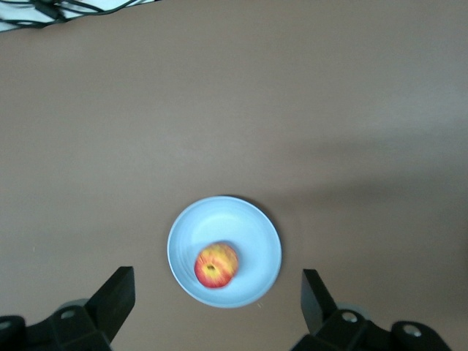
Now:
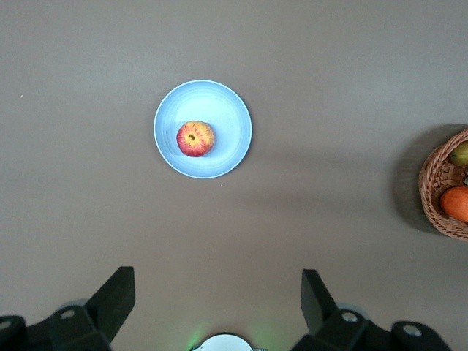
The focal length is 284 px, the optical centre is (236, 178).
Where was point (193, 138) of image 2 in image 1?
[213, 269]
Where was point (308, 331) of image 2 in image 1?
on the gripper
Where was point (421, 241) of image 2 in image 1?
out of view
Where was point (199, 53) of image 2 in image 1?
[204, 166]
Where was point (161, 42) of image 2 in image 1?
[162, 163]
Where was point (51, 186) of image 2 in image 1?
hidden
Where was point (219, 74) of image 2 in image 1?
[230, 183]
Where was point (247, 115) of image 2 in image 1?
[271, 225]
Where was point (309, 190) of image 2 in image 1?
[369, 297]
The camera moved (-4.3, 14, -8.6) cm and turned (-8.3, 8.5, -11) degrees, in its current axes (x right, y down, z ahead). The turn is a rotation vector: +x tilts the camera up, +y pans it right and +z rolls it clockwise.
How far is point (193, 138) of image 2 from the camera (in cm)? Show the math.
Match in image 1: (213, 269)
Lens distortion: small
Corrected for the turn = (213, 269) rotated by (8.3, -8.5, 11) degrees = (158, 217)
Parallax in y = 217 − 138 = 79 px
Pixels from centre = 217 − 178 = 39 px
Depth = (focal length × move down − pixels from centre × move ahead) / parallax = (284 × 14 − 39 × (-8.6)) / 79 = (3976 − (-335.4)) / 79 = 4311.4 / 79 = 54.6 cm
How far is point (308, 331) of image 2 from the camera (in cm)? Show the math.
Match in image 1: it moves with the camera, so can't triangulate
Estimated depth ≈ 71.7 cm
